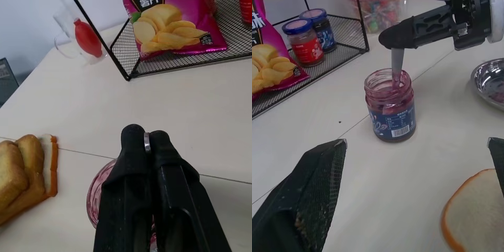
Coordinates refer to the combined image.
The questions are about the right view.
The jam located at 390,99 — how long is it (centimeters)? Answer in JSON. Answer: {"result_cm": 9.0}
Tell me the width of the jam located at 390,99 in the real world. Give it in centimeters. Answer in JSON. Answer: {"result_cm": 5.3}
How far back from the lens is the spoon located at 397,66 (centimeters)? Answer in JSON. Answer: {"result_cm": 23.4}
